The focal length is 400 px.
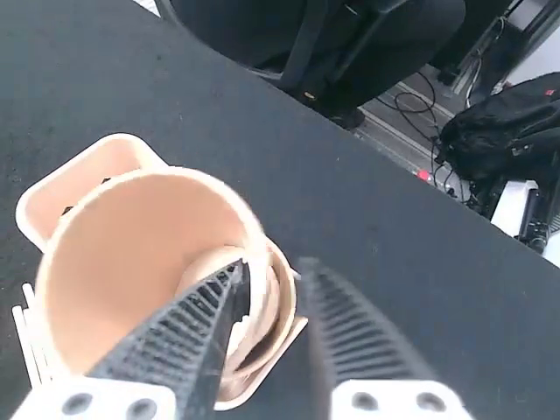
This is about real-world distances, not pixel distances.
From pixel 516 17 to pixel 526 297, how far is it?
31.50 inches

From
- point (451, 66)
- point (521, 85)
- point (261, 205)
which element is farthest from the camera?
point (451, 66)

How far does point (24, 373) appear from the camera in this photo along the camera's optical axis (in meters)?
0.297

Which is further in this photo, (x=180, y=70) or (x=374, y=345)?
(x=180, y=70)

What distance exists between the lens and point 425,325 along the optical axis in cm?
35.8

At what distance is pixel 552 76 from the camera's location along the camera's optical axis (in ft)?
2.606

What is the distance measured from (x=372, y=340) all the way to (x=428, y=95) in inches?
43.33

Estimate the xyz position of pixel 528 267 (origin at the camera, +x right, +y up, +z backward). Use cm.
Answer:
(25.0, -6.3, -39.4)

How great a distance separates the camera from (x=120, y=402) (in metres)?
0.074

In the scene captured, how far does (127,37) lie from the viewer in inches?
17.13

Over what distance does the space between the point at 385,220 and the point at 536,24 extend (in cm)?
79.9

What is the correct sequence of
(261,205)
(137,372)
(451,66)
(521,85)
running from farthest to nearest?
(451,66) > (521,85) > (261,205) > (137,372)

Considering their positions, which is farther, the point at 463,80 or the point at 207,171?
the point at 463,80

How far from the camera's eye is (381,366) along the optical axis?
0.278 ft

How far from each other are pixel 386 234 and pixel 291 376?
158mm

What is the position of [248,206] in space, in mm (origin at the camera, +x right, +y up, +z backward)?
(-25, -2, -378)

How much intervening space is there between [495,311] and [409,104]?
782 millimetres

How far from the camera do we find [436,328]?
358 millimetres

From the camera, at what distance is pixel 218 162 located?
0.389 meters

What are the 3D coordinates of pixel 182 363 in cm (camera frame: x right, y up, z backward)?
(-2.0, -3.5, -8.8)

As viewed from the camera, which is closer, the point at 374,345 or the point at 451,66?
the point at 374,345

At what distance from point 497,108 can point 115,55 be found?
758 mm

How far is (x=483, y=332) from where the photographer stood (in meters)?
0.363
